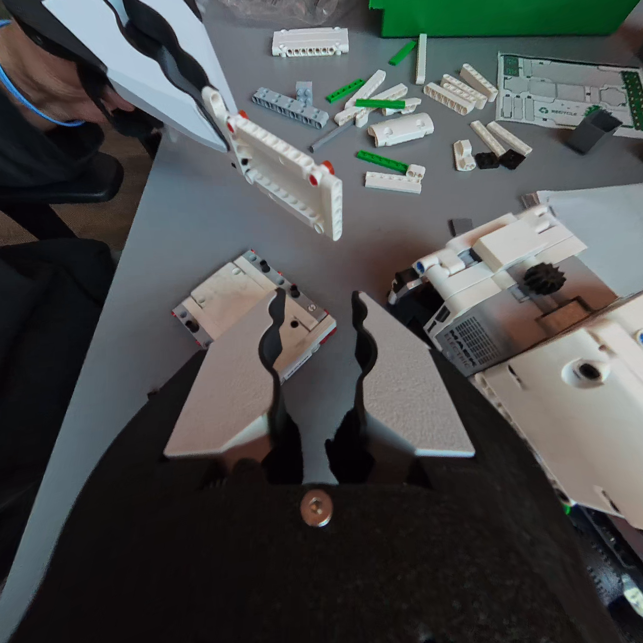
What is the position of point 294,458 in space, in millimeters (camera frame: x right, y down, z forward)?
(-16, 82, 161)

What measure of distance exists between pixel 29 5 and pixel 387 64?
0.31 metres

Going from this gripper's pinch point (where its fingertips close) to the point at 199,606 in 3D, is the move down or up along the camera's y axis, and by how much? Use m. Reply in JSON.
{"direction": "down", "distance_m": 0.056}

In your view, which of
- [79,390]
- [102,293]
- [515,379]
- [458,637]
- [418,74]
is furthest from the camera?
[102,293]

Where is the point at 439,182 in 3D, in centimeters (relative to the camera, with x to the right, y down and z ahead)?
(10.4, -12.3, 23.9)

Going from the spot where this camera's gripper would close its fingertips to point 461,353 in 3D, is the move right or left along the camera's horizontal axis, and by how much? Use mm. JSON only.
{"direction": "right", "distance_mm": 67}

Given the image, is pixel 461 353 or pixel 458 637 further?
pixel 461 353

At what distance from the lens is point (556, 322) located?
0.11 meters

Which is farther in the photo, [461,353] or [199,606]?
[461,353]

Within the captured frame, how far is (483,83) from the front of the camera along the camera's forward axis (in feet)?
0.91

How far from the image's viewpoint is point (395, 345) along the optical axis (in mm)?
96

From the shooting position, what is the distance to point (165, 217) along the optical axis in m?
0.23

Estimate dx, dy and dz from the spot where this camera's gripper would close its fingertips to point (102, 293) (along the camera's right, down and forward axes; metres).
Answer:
(-0.254, -0.018, 0.163)

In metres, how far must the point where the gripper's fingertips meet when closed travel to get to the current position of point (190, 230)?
0.15

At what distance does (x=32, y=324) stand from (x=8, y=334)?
21mm

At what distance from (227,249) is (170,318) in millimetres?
69

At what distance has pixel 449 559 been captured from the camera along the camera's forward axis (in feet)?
0.14

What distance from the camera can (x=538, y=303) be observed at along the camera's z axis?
0.374 feet

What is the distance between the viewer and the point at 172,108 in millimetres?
153

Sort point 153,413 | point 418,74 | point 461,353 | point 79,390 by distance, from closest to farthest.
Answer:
point 153,413, point 461,353, point 79,390, point 418,74

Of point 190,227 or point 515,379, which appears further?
point 190,227

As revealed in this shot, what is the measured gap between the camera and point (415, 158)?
9.88 inches

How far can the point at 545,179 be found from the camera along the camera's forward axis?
23.6cm

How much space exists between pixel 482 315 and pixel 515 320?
1.2 centimetres

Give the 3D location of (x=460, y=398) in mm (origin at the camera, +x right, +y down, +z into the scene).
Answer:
(39, 22, 75)

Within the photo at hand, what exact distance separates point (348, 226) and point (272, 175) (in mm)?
81

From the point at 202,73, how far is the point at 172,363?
17.9cm
